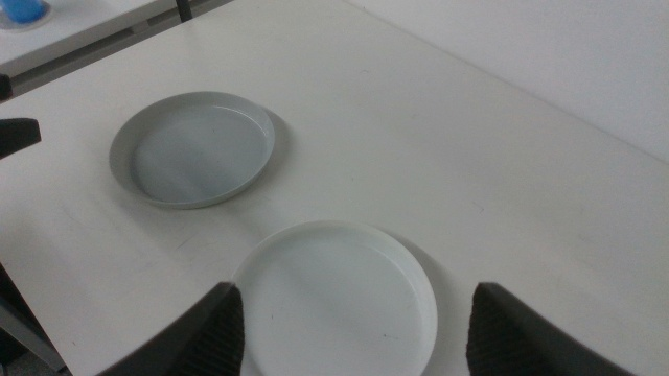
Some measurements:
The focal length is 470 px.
**Quick one: the point at (264, 282) nearer the lens than the point at (545, 56)? Return JSON.**
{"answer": true}

**Tell me the distance between the camera and the point at (487, 74). (Unit: centimeters) No need to be exact. Return JSON.**
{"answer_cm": 64}

**What depth would a depth sensor at the camera report for the table at (491, 219)? (Unit: centimeters) No need to be exact. Return JSON.**
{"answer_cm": 49}

**From this vantage point, how far off is the point at (118, 221)? (Unit: centimeters) No need to be exact. Return JSON.**
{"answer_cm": 51}

**I need to know: is the point at (272, 19) nearer the camera than the point at (336, 273) is? Return JSON.**
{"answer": false}

